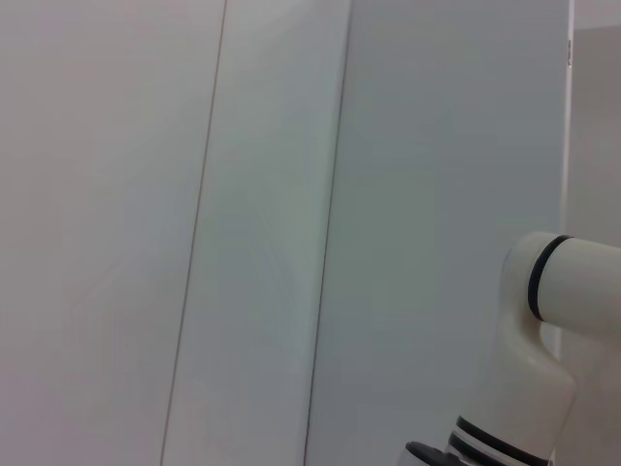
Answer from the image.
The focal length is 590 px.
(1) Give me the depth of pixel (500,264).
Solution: Approximately 927 millimetres
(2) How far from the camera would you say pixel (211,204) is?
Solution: Approximately 740 millimetres
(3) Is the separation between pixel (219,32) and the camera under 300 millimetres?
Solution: No
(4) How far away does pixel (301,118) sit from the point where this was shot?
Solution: Approximately 959 millimetres
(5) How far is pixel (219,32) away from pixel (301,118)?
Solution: Approximately 237 millimetres
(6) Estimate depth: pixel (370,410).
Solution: Approximately 961 millimetres
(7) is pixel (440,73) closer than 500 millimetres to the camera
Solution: No
